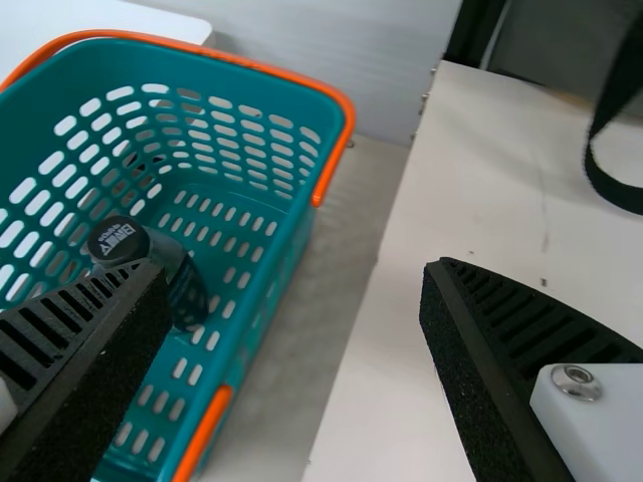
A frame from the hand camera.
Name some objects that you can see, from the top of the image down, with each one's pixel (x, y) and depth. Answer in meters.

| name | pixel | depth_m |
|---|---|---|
| black strap | [624, 81] | 0.220 |
| teal plastic basket | [226, 157] | 0.456 |
| black bottle | [116, 240] | 0.281 |

